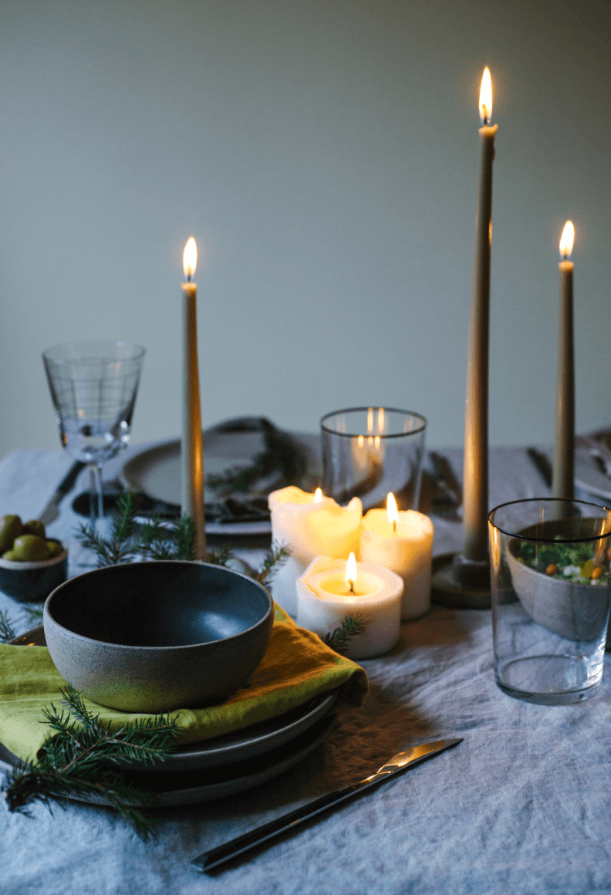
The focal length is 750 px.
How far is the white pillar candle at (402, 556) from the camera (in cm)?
60.8
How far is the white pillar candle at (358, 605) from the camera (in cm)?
54.7
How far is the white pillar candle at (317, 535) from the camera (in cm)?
60.4
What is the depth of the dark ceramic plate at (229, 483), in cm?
91.6
